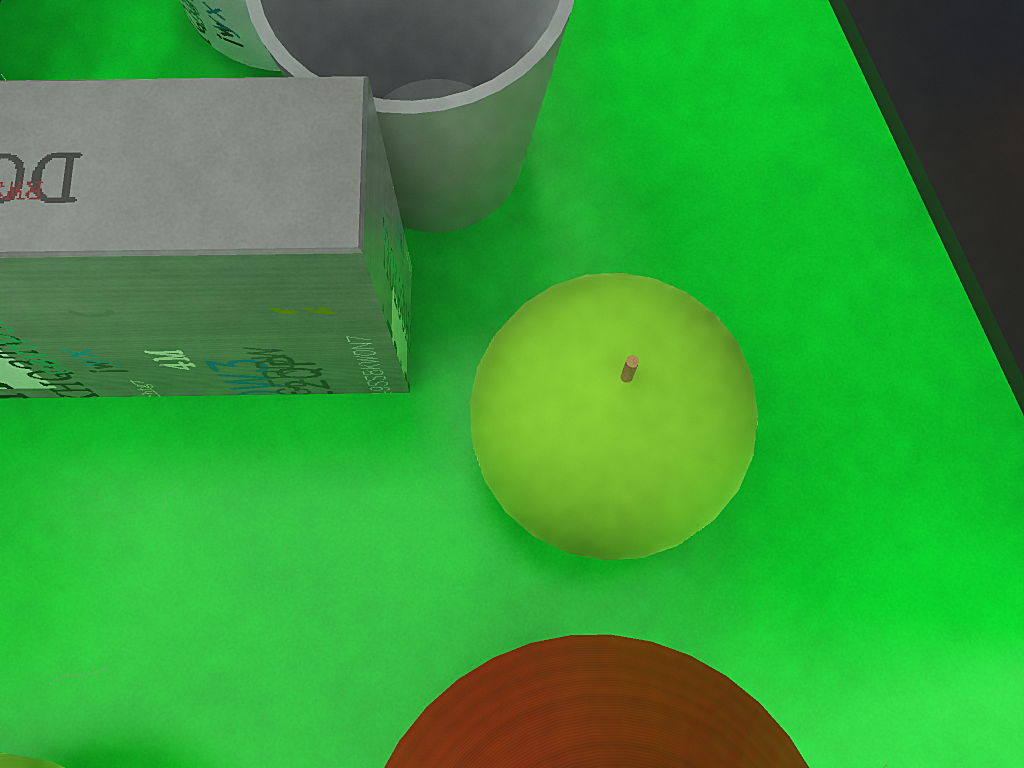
What depth does the camera see the cup near (431, 58) at?
280 mm
Depth to the surface at (597, 658), please.
132 mm
Pick the farther one: the surface at (161, 215) or the surface at (571, 37).
the surface at (571, 37)
Give me the depth of the surface at (735, 352).
216 mm
Determine the distance from the surface at (54, 147) to the cup near (431, 58).
124 mm
What's the z-distance of the surface at (577, 658) from the camera?
132 mm
